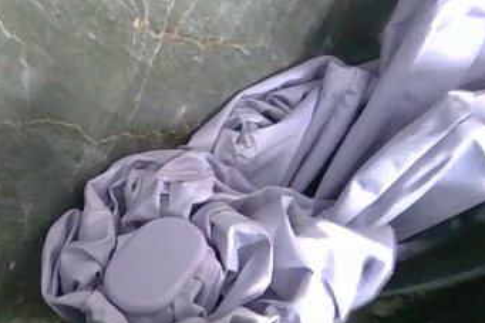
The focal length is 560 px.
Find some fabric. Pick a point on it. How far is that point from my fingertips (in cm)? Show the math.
Where the fingertips would meet: pixel (153, 313), depth ≈ 14.9 cm
Fabric: pixel (320, 179), depth ≈ 16.6 cm
Forward = object depth - fingertip depth = 16.6 - 14.9 = 1.7 cm
Right of the fingertips ≈ 5.0 cm
Down from the fingertips ≈ -3.7 cm
Straight-line distance = √(forward² + right² + down²) = √(1.7² + 5.0² + (-3.7)²) = 6.4 cm
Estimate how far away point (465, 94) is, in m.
0.15
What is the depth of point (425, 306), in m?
0.16
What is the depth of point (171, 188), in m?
0.12
